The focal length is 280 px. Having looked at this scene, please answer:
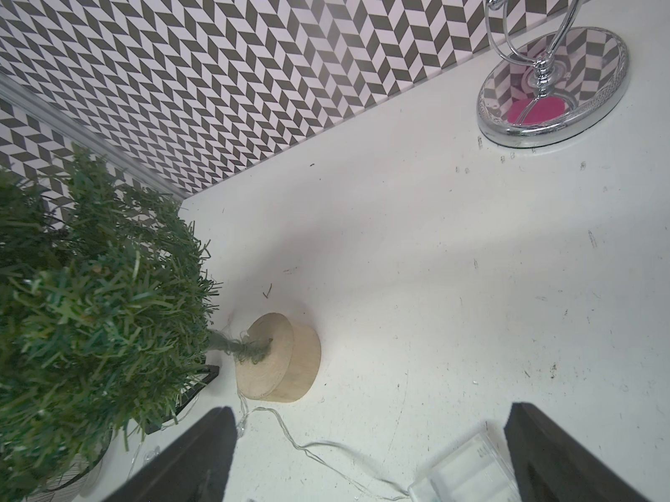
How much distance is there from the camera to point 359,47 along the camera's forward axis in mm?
443

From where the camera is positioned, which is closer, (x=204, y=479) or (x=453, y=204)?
(x=204, y=479)

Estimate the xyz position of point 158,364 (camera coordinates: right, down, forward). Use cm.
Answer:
(-10.5, 6.3, 17.2)

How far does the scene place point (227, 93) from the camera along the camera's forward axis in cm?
55.3

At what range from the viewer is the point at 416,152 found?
39.4 cm

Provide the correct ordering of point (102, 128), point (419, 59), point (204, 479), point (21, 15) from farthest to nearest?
point (102, 128)
point (21, 15)
point (419, 59)
point (204, 479)

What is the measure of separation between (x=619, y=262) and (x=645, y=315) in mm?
43

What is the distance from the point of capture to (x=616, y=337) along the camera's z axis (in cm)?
19.7

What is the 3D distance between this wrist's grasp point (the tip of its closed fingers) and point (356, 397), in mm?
215

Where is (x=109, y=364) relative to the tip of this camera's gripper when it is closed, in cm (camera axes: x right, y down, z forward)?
(-12.4, 0.2, 5.9)

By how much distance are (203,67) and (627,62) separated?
590mm

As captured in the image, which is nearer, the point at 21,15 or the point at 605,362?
the point at 605,362

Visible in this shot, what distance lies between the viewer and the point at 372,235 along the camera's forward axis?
1.217ft

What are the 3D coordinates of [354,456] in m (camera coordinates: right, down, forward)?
(0.019, 0.185, 0.264)

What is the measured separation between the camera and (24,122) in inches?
25.60

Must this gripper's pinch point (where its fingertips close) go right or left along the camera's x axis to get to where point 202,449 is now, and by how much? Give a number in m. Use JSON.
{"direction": "left", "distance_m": 0.040}

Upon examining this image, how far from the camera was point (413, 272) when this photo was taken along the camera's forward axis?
313mm

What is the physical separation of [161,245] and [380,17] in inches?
16.06

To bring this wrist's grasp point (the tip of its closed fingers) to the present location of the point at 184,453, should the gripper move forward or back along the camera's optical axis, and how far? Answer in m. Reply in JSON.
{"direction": "back", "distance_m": 0.025}

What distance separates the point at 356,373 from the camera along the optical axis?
299 millimetres

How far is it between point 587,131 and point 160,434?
0.66 meters

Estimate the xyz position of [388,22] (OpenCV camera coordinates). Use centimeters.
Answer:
(7.9, -30.7, 41.0)

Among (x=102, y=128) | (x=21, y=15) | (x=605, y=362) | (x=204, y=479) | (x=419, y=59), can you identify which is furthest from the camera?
(x=102, y=128)

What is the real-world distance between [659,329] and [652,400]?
0.05m

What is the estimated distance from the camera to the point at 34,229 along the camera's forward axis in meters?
0.17

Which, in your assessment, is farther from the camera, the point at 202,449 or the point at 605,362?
the point at 605,362

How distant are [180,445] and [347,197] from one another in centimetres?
38.5
